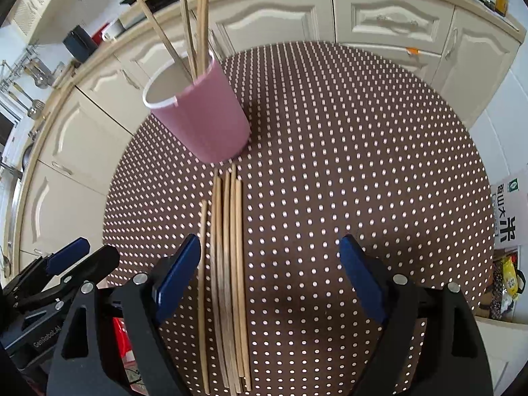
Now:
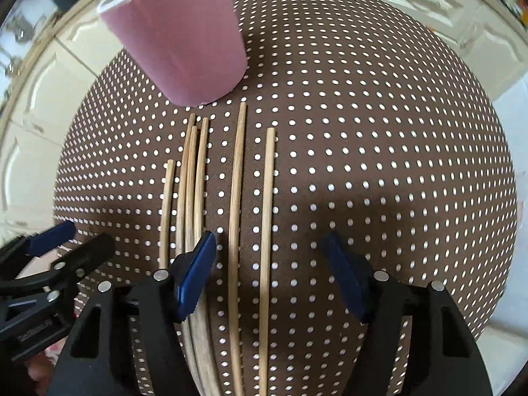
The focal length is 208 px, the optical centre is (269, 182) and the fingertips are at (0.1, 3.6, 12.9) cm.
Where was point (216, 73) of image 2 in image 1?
[227, 142]
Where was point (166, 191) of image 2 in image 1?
[202, 222]
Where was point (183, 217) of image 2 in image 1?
[214, 240]
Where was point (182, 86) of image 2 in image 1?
[207, 150]
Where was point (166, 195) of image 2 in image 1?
[202, 224]
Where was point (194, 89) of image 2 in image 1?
[215, 152]
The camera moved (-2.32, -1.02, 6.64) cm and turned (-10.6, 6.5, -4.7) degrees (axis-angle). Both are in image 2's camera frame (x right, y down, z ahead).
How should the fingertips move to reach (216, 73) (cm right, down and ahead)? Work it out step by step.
Match in image 1: (227, 142)
Lens distortion: too large to triangulate
Depth ≈ 11.3 cm
Right of the camera ≈ -3.3 cm
Down from the camera ≈ -6.8 cm
From the fingertips = (right, down, depth) - fingertips = (-3.3, -6.8, 11.3) - (0.1, 3.6, 12.9) = (-3.4, -10.4, -1.6) cm
If I closed now, would that point be between the fingertips? no
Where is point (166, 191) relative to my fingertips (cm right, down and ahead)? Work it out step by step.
Match in image 1: (202, 222)
Lens distortion: small
Corrected for the turn = (202, 222) rotated by (10.6, -6.5, 4.7) degrees = (175, 177)
Shift in y = 177 - 191 = -14 px
Pixels from centre = 177 - 182 = -5 px
Depth = (focal length × move down - pixels from centre × move ahead) / shift = (208 × (-1.02) - (-5) × 6.64) / (-14) = (-212.16 - (-33.2)) / (-14) = -178.96 / (-14) = 12.8 cm
Right of the camera ≈ -7.0 cm
Down from the camera ≈ 0.6 cm
From the fingertips = (right, down, depth) - fingertips = (-7.0, 0.6, 12.8) - (0.1, 3.6, 12.9) = (-7.1, -3.0, -0.1) cm
If I closed now, would that point be between the fingertips? no
